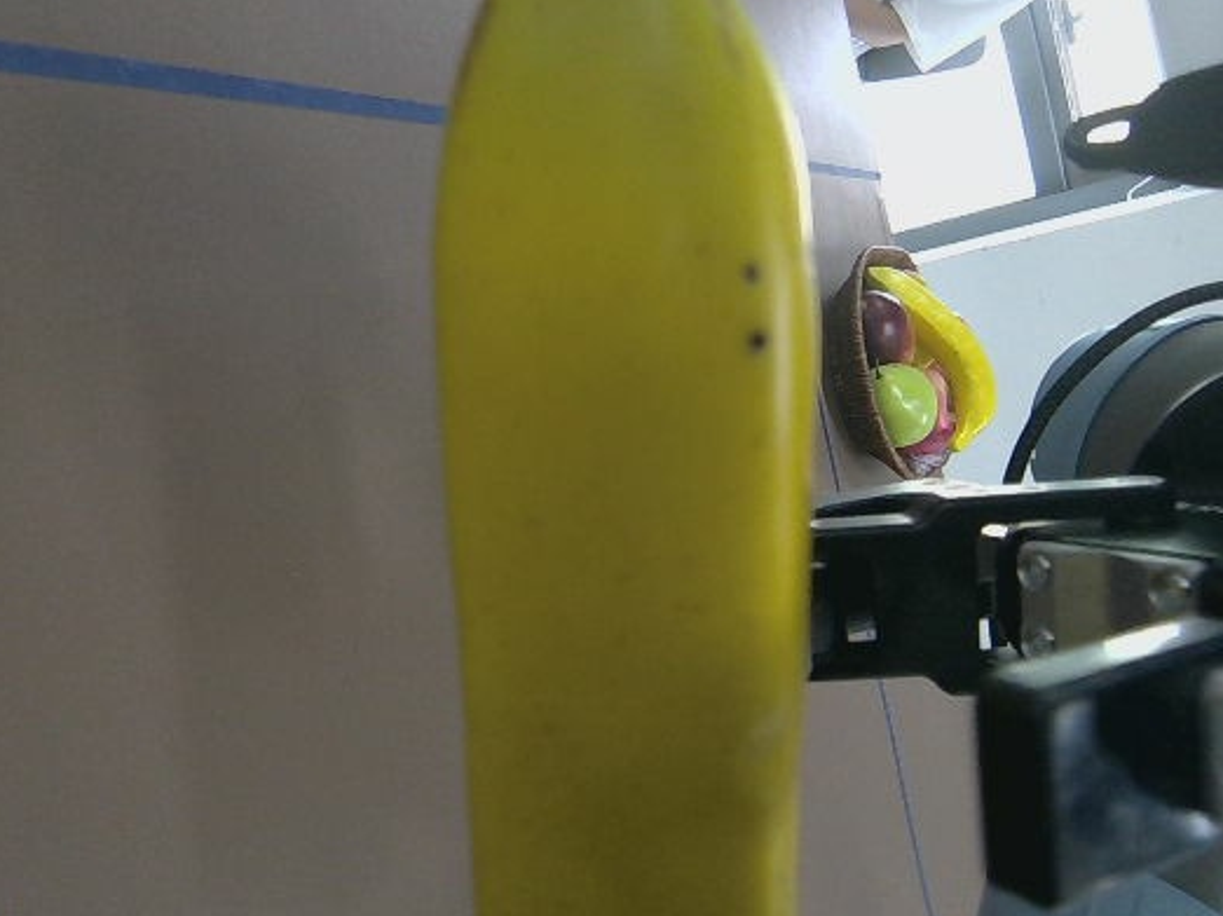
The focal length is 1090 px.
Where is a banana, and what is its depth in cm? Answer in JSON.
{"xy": [629, 336], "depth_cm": 10.7}
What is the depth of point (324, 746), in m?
0.410
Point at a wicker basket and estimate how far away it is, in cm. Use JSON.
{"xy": [846, 371], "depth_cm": 98.1}
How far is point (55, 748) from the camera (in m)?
0.322
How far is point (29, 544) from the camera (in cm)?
32.5
